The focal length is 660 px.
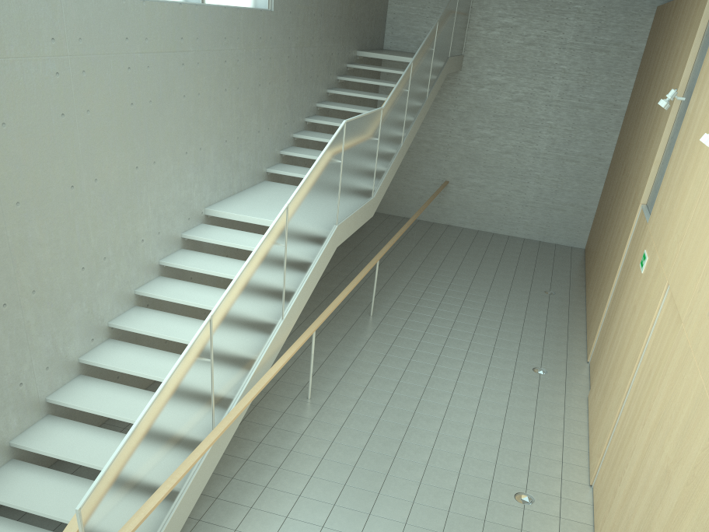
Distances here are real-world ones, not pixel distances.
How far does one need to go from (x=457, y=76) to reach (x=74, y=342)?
1039 centimetres

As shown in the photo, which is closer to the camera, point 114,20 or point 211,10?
point 114,20

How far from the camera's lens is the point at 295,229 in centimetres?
627

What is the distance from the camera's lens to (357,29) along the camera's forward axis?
1269cm

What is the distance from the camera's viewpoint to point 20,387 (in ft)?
17.0

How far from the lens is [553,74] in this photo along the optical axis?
13797 millimetres

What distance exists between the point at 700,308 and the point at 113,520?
389 centimetres

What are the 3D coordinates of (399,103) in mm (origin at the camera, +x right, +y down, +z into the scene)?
(586, -1995, 9582)

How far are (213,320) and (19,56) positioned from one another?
84.1 inches

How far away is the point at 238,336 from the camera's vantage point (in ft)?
17.4

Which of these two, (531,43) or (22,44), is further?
(531,43)

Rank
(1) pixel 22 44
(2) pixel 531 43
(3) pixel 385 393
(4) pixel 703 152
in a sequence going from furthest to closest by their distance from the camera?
(2) pixel 531 43, (3) pixel 385 393, (4) pixel 703 152, (1) pixel 22 44

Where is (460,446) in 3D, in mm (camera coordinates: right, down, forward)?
(1092, 1788, 6561)

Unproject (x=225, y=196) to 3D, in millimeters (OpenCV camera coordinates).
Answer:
(-1537, -778, 8419)

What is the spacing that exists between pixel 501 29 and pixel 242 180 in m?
7.17

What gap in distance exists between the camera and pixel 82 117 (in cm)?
574

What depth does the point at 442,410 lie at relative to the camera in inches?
286

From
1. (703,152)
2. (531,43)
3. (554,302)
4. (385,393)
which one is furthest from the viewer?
(531,43)

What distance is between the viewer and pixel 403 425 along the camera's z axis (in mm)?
6847

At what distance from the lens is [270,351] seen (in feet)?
19.9

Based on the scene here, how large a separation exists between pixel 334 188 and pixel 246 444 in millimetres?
2779

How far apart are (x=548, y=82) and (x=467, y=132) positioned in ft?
5.44

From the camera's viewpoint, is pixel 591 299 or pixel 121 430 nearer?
pixel 121 430
